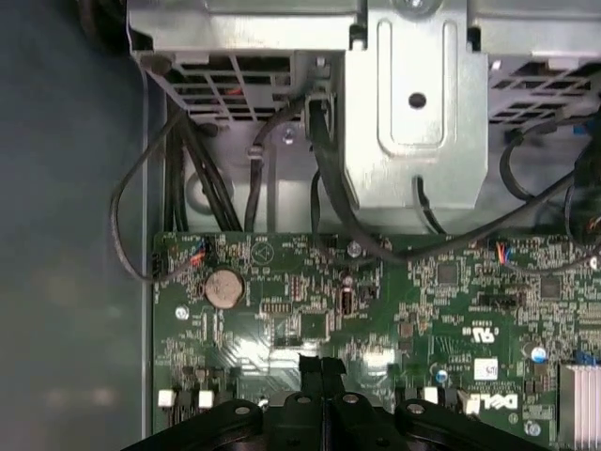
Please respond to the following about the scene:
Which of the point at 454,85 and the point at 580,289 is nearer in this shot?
the point at 454,85

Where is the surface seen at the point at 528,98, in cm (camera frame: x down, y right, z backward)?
(-6.1, 10.6, -17.0)

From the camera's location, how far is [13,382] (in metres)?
0.11

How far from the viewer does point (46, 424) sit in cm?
12.2

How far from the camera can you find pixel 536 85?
157mm

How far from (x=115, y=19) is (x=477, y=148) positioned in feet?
0.46

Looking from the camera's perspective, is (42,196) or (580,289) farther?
(580,289)

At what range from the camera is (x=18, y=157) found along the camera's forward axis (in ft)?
0.35

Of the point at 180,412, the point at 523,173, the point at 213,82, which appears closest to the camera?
the point at 213,82

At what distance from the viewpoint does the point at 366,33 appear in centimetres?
12.8

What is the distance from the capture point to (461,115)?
4.90 inches

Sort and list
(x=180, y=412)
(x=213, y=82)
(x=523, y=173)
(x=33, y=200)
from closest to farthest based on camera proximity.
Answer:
1. (x=33, y=200)
2. (x=213, y=82)
3. (x=180, y=412)
4. (x=523, y=173)

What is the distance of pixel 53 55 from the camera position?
0.12m

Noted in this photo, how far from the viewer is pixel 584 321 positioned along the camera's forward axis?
0.21 meters

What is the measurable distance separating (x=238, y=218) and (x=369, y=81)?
0.12 metres

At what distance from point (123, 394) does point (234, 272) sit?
78mm

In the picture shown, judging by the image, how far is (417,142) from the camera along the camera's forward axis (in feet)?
0.41

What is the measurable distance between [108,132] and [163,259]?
7.5cm

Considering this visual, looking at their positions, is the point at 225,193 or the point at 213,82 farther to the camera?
the point at 225,193

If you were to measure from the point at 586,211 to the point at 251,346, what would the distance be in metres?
0.21

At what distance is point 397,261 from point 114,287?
13.4 cm

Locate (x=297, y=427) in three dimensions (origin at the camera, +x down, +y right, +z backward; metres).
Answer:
(0.050, 0.000, -0.094)

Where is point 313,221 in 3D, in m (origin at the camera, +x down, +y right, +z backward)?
(-0.006, 0.008, -0.215)
